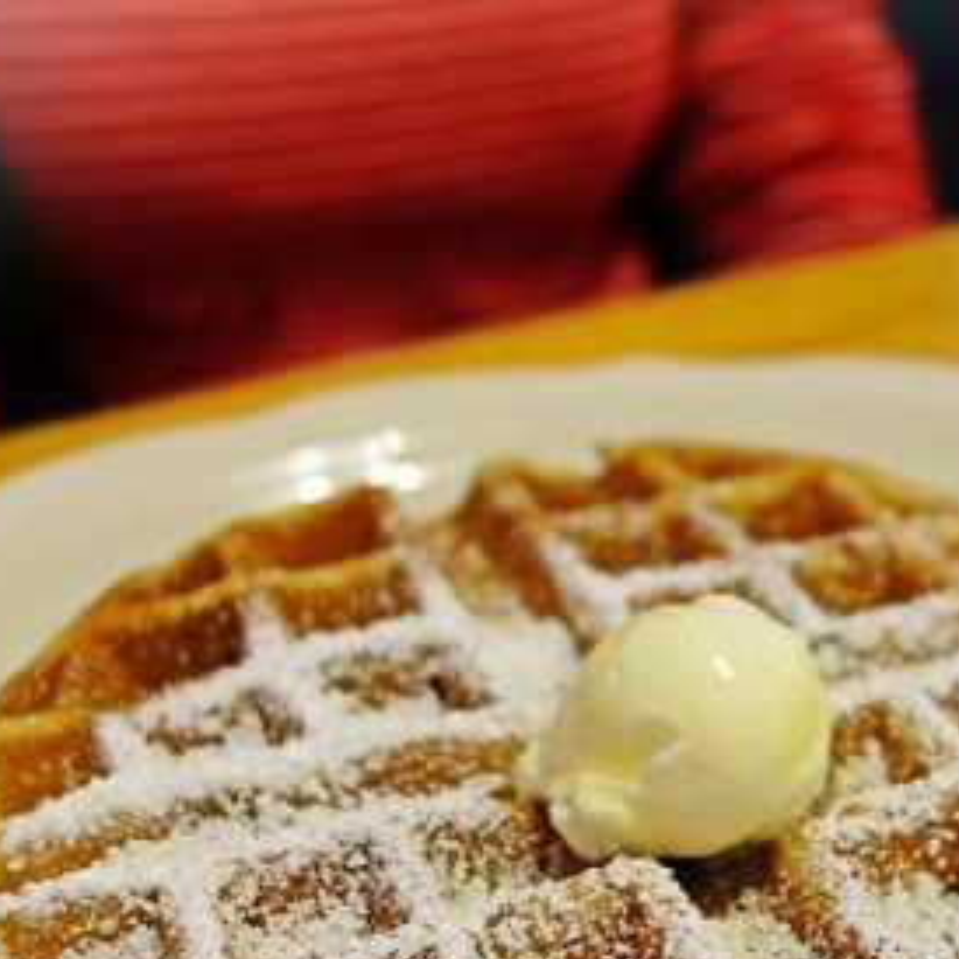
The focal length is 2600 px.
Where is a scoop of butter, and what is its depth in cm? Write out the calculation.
Position in the image: (684, 733)
Edge pixels: (547, 803), (817, 670)
Apparent size = sqrt((817 - 547)^2 + (803 - 670)^2) = 301 px
Actual size: about 3.7 cm
Distance = focal length * actual size / apparent size = 2600 * 3.7 / 301 = 32.0 cm
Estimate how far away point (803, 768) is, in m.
0.330
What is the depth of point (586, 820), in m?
0.323
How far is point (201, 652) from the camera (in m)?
0.376
